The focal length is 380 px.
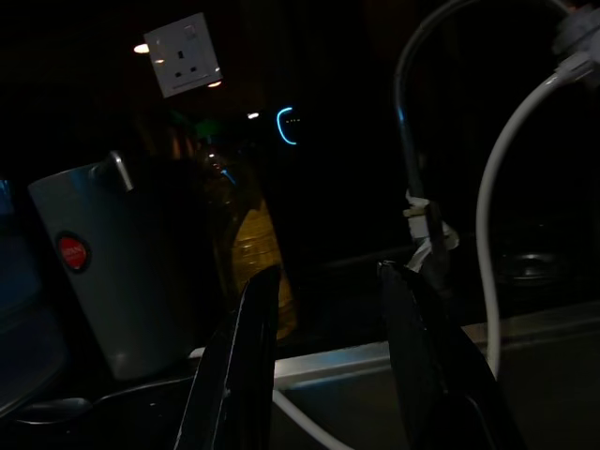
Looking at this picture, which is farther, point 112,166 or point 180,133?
point 180,133

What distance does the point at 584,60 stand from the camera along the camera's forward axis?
0.276 meters

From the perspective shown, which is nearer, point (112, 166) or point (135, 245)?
point (112, 166)

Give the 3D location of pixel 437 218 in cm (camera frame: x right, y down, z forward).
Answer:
(13.2, 0.4, 36.5)

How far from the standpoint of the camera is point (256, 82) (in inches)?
18.32

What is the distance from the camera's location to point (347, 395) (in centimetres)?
38.7

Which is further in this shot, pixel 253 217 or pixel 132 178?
pixel 253 217

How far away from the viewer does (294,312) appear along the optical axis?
1.491 ft

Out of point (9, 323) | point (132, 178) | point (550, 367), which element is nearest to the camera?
point (132, 178)

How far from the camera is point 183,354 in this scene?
433 millimetres

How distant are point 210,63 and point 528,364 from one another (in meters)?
0.476

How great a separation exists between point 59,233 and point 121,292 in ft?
0.289

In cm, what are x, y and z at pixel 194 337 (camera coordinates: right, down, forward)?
(-12.5, 14.7, 44.9)

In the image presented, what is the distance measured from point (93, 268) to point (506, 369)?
0.427m

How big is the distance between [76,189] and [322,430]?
0.345 meters

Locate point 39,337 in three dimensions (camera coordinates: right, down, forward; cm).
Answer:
(-33.5, 15.9, 48.7)

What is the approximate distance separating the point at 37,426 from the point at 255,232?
11.12 inches

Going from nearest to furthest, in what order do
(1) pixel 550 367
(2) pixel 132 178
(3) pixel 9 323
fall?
(2) pixel 132 178
(1) pixel 550 367
(3) pixel 9 323

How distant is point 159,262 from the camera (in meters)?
0.425

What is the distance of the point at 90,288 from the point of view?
1.322ft

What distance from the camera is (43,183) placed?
15.40 inches

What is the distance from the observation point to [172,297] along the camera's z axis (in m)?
0.433

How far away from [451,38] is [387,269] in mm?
401
